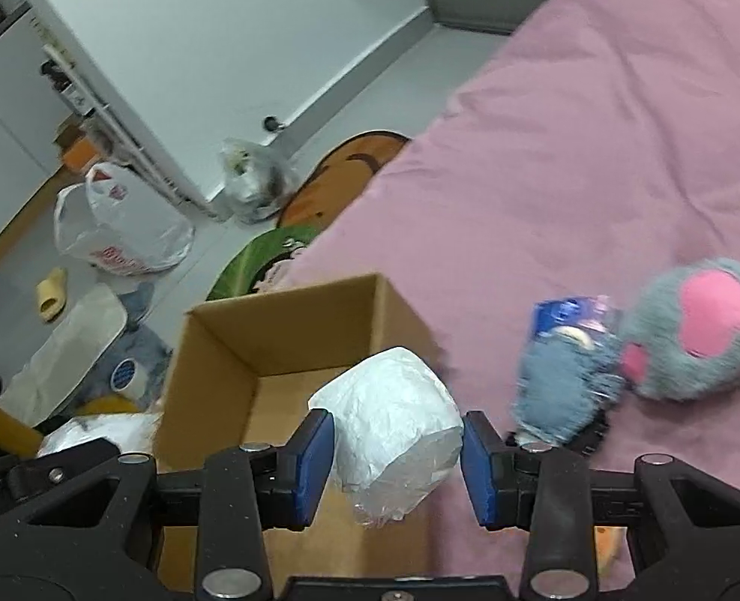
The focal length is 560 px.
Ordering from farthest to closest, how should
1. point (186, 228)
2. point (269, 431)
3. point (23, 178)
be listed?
point (23, 178), point (186, 228), point (269, 431)

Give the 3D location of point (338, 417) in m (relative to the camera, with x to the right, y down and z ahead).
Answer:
(-0.008, 0.030, 0.140)

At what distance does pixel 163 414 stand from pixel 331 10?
1.31 metres

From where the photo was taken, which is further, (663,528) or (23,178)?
(23,178)

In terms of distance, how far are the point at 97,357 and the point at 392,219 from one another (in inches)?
43.43

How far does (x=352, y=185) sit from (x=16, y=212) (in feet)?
5.38

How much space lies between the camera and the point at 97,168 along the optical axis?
1.15 metres

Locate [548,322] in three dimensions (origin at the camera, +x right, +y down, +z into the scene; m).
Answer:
(0.110, 0.014, 0.333)

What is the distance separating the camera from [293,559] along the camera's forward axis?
32.7cm

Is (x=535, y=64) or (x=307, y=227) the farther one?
(x=307, y=227)

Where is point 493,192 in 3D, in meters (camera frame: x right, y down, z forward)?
(0.099, -0.087, 0.439)

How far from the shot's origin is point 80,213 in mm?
1225

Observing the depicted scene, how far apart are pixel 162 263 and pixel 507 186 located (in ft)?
3.65

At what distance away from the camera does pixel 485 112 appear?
0.50 m

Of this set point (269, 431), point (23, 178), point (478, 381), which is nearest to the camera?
point (478, 381)

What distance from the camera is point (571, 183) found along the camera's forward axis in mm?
408

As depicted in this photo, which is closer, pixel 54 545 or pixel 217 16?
pixel 54 545

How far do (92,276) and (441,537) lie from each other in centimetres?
154.1

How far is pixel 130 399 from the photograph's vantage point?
1148 mm

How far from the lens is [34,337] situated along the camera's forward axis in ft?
5.07

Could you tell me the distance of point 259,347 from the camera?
39.0 cm

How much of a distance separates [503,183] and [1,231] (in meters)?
2.30

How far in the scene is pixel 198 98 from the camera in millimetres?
1233
